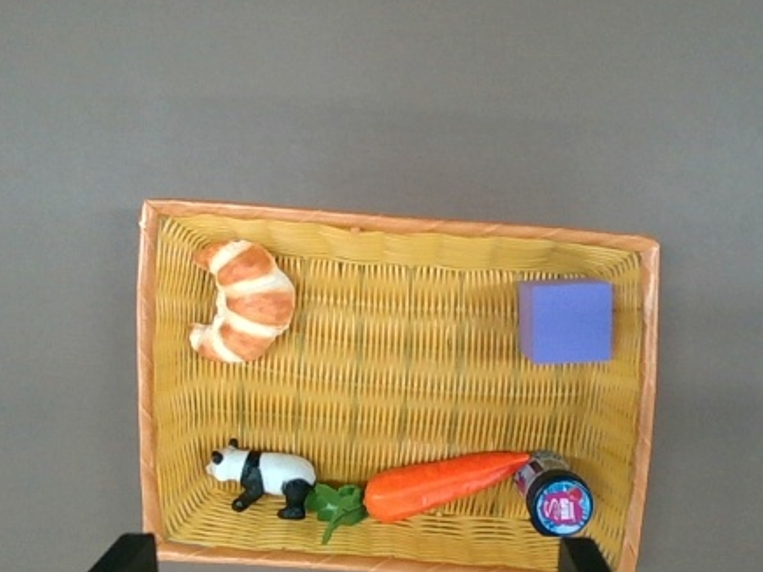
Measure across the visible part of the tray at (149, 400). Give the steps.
Actual span ≈ 40.1 cm
Edges: (138, 378), (653, 413)
Apparent span = √((653 - 138)² + (413 - 378)²) = 516 px
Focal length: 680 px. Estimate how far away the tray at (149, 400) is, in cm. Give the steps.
Depth = focal length × actual span / apparent span = 680 × 40.1 / 516 = 52.8 cm
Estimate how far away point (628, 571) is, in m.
0.54
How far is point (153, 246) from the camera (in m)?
0.52
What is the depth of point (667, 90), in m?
0.57
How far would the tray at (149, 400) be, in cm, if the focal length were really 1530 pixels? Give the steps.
Depth = focal length × actual span / apparent span = 1530 × 40.1 / 516 = 118.9 cm
